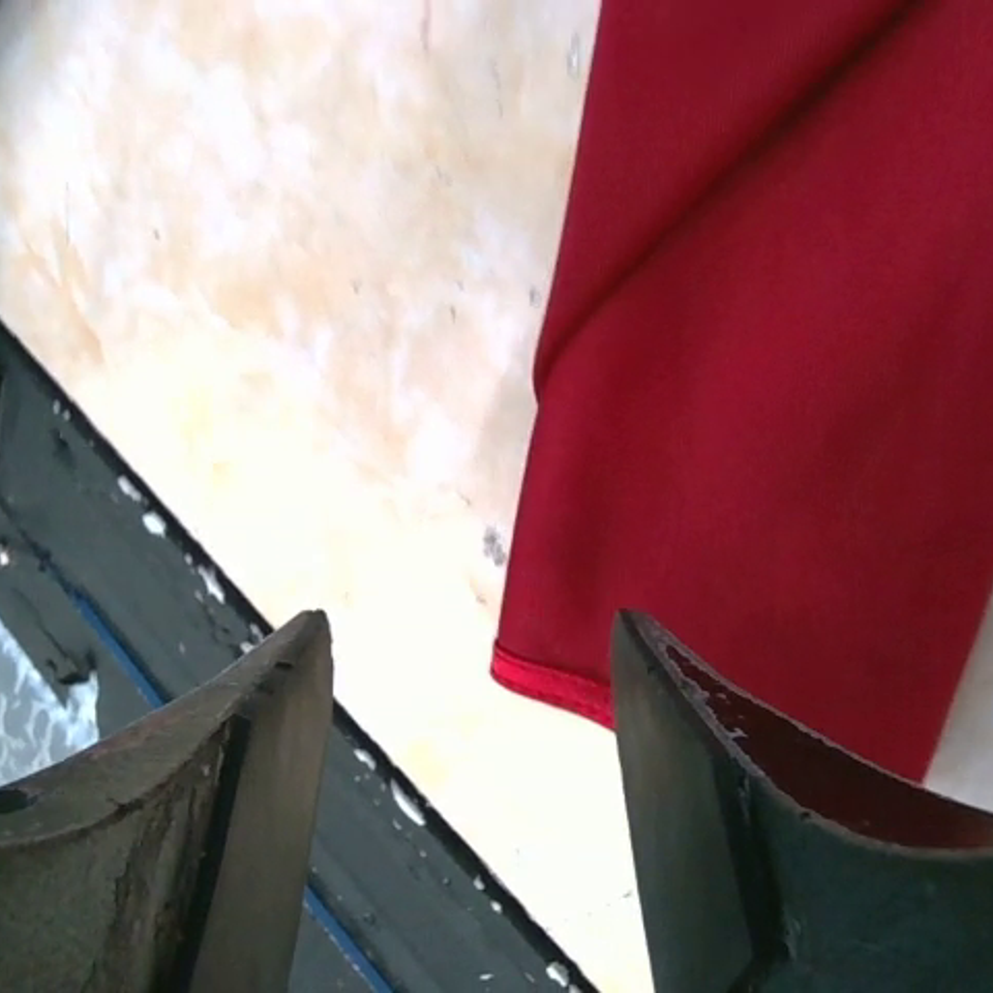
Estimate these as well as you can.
### How much more must the gripper move forward for its fingers to be level with the red cloth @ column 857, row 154 in millimeters? A rough figure will do.
51 mm.

### I need to center on the red cloth. Shift left or right?
Right.

